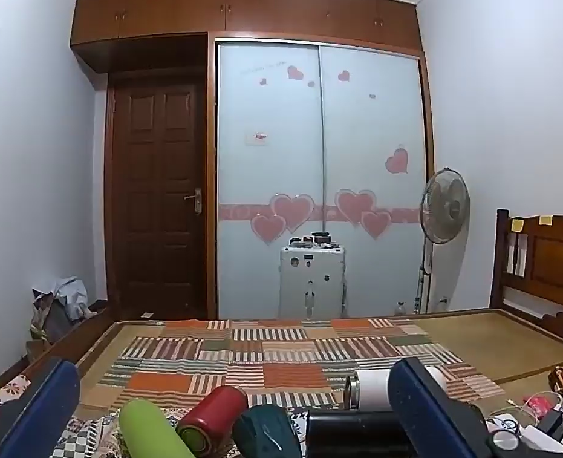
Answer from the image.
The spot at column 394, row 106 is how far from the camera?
Around 2.436 m.
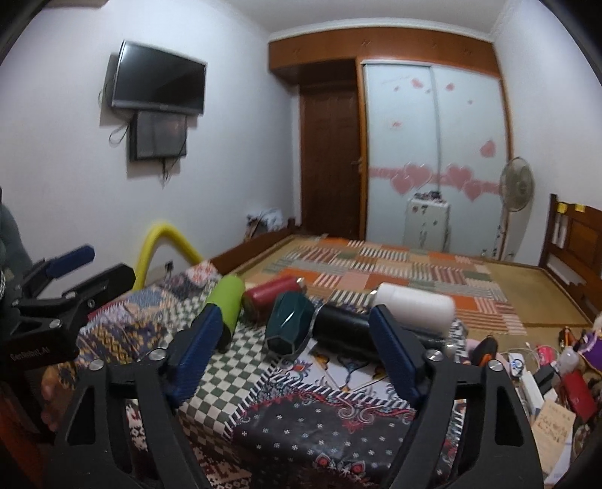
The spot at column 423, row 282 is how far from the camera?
Around 0.905 m.
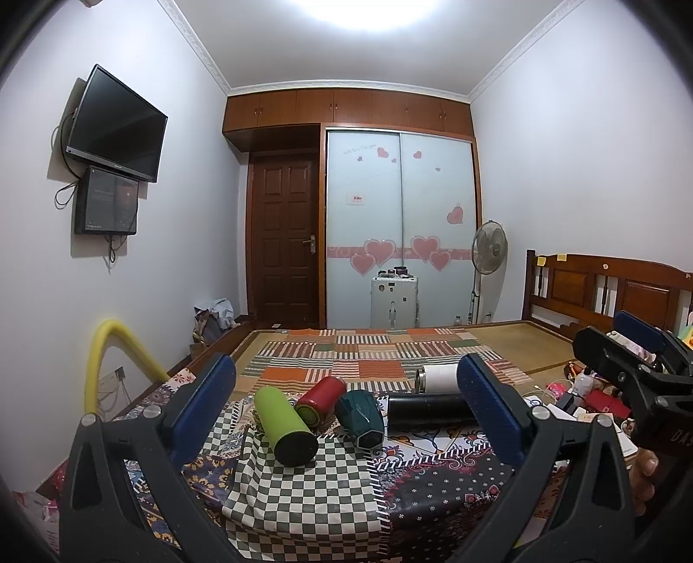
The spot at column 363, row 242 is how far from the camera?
Around 2.355 m.
